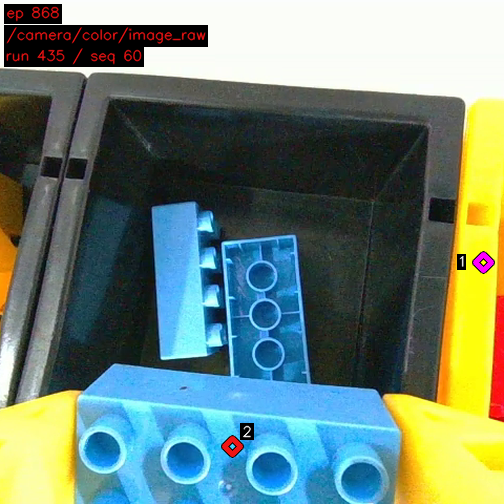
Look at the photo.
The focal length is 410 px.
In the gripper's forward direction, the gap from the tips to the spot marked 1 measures 3 centimetres.
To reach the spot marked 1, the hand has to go right.
